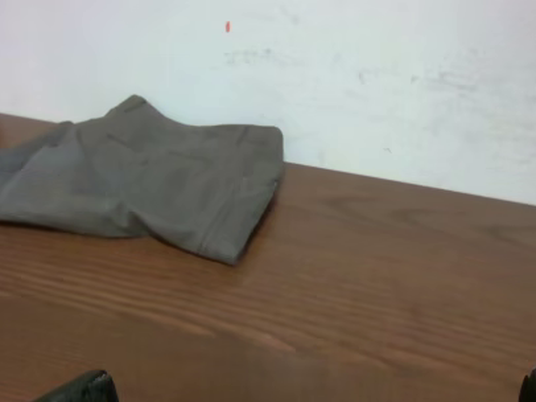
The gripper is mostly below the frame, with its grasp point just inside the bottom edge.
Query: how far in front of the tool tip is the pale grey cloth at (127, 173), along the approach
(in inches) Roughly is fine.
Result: The approach-axis offset between the TCP and the pale grey cloth at (127, 173) is 15 in.
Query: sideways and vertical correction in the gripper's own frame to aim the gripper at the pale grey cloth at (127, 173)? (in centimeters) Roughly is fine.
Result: The in-plane displacement from the gripper axis to the pale grey cloth at (127, 173) amounts to 21 cm to the left and 7 cm down.
